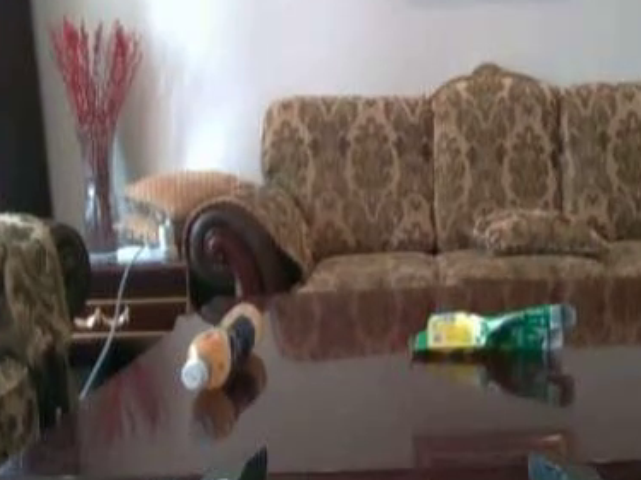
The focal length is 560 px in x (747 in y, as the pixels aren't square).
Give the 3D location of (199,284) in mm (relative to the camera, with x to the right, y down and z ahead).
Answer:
(-410, 115, 1939)

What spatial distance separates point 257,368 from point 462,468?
435 mm

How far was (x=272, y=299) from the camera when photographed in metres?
1.381

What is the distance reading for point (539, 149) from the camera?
89.84 inches

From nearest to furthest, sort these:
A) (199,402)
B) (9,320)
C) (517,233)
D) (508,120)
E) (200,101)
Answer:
1. (199,402)
2. (9,320)
3. (517,233)
4. (508,120)
5. (200,101)

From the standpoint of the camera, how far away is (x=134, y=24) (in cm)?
280.3

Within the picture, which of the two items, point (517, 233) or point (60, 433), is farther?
point (517, 233)

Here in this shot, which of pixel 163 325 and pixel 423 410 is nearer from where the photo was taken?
pixel 423 410

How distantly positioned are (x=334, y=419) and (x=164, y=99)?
2.335m

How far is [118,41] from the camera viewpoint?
2732 millimetres

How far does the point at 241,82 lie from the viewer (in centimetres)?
275.5

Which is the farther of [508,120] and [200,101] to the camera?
[200,101]

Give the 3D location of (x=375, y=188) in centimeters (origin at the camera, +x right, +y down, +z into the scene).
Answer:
(23.7, -16.4, 236.2)

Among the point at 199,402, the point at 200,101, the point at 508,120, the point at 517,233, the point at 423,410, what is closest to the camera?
the point at 423,410

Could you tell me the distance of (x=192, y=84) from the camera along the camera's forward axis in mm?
2788

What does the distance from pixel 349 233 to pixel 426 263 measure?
45.0 centimetres

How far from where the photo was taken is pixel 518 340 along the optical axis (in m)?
0.873

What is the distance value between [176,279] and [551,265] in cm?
127.3

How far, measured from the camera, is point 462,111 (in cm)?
234.7

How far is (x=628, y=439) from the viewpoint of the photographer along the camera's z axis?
23.28 inches

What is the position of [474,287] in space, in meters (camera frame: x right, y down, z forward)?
(0.370, 0.085, 1.301)

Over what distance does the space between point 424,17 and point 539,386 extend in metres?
2.097

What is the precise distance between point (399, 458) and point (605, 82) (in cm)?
216.1
